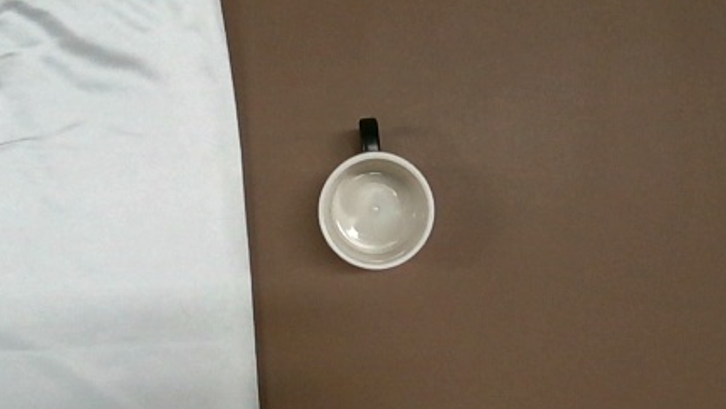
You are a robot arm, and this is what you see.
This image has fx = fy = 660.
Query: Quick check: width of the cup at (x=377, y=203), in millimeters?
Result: 98 mm.
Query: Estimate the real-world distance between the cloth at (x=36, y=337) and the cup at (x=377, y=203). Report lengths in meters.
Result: 0.356 m.
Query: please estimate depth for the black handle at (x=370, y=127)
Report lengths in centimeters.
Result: 56.2 cm.
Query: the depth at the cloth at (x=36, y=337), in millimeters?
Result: 634 mm.
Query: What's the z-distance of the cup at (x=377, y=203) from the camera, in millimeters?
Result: 612 mm.
